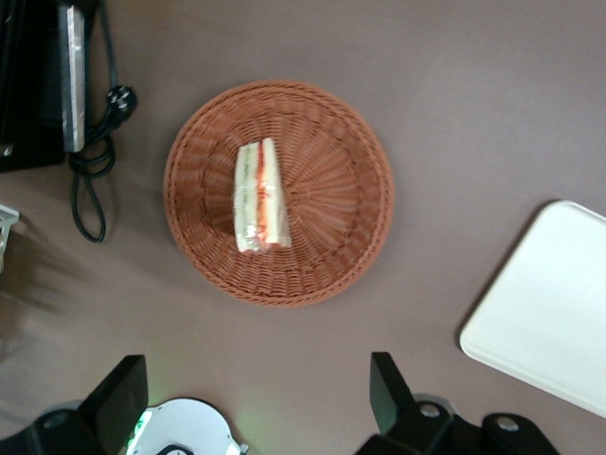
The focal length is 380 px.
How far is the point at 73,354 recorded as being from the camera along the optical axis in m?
0.643

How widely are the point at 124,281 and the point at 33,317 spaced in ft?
0.585

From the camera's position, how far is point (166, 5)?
0.488 meters

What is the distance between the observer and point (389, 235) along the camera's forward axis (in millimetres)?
546

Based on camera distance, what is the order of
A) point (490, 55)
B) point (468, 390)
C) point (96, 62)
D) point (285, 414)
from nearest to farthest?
1. point (490, 55)
2. point (96, 62)
3. point (468, 390)
4. point (285, 414)

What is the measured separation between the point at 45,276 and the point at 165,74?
0.372 m

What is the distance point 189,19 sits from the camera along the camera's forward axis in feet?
1.609

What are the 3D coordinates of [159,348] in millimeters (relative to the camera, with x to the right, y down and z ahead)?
(-235, 199, 627)

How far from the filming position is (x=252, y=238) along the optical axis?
43.0 centimetres

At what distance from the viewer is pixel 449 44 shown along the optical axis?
18.67 inches

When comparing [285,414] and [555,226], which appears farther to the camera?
[285,414]

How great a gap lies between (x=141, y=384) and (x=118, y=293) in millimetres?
521

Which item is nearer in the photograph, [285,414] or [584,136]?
[584,136]

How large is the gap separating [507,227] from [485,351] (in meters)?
0.196

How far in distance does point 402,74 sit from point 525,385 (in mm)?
507

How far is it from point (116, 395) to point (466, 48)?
0.519 metres

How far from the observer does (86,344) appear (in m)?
0.636

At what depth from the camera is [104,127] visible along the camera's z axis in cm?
51.7

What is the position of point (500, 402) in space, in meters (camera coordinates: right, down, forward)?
(0.317, 0.280, 0.604)

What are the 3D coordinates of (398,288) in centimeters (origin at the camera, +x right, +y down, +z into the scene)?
(14.2, 9.0, 56.6)

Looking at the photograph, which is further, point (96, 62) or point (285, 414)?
point (285, 414)

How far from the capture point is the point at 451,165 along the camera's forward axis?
0.513 m

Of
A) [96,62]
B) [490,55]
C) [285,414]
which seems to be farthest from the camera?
[285,414]
